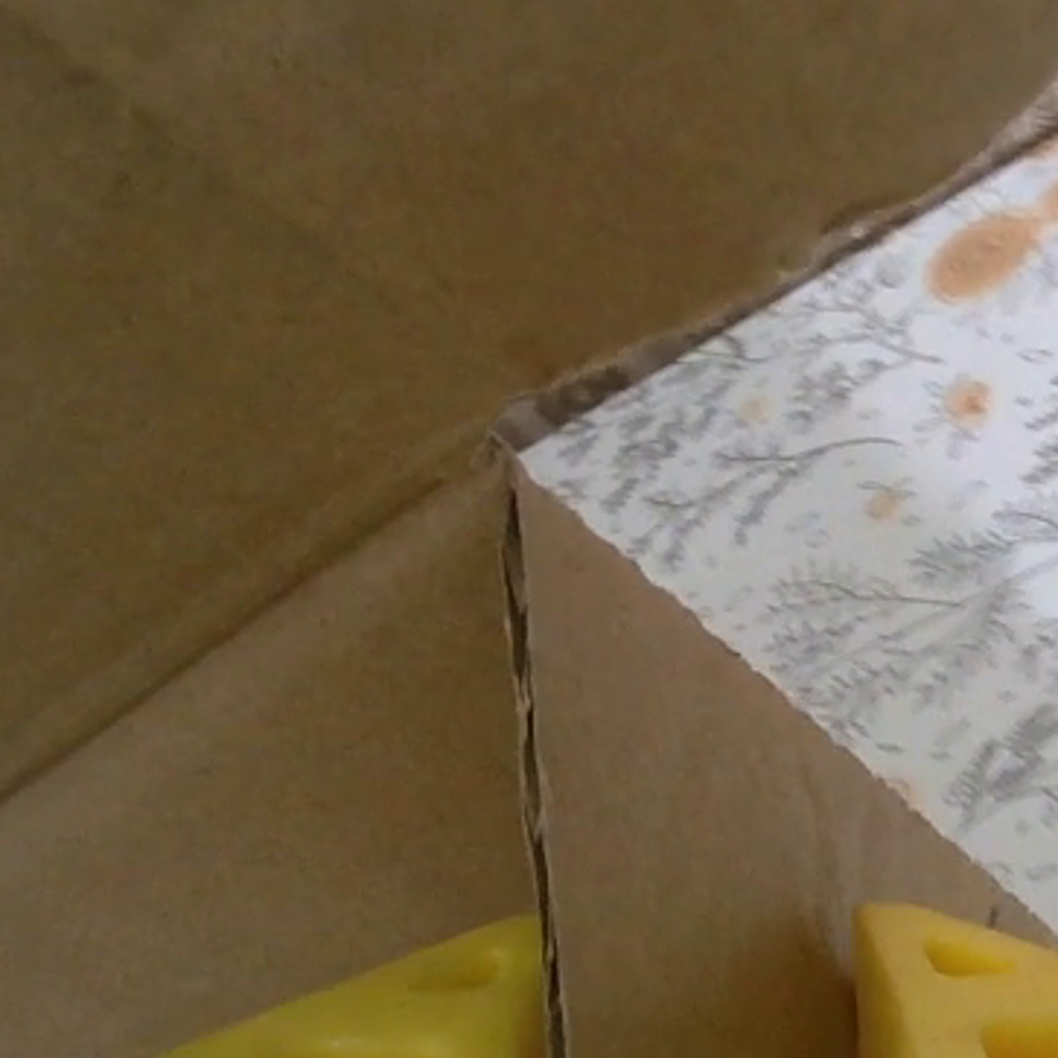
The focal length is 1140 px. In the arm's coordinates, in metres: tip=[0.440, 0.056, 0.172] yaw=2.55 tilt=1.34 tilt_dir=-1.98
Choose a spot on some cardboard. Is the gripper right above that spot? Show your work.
Cardboard: pixel (199, 173)
Going straight down, the gripper lands at: (710, 969)
Error right in the picture ≈ 0.015 m (measured parallel to the ground, though from here the point appears left of the landing spot)
Error up in the picture ≈ 0.016 m
Picture right, in the arm's axes = (cos(yaw), sin(yaw)) = (cos(2.55), sin(2.55)) = (-0.830, 0.558)
Picture up, in the arm's axes = (-sin(yaw), cos(yaw)) = (-0.558, -0.830)
Move = error right * picture right + error up * picture up = 0.015 * (-0.830, 0.558) + 0.016 * (-0.558, -0.830) = (-0.021, -0.005) m
Target = tip + move = (0.440, 0.056) + (-0.021, -0.005) = (0.419, 0.051) m
Length of the move = sqrt((-0.021)^2 + (-0.005)^2) = 0.022 m
Lined up (within 0.02 m)? 0.022 >= 0.02, so no
